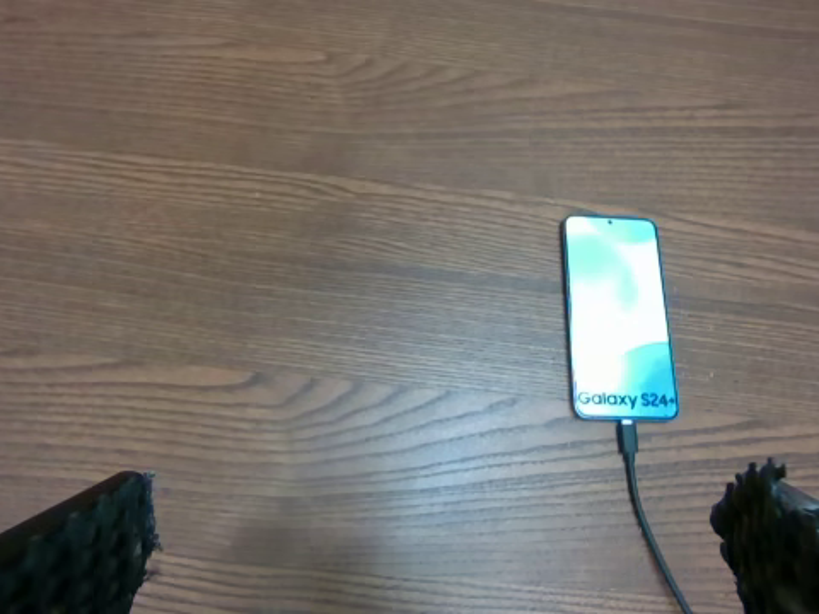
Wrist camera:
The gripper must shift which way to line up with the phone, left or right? right
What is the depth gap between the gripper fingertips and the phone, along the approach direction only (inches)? 11.3
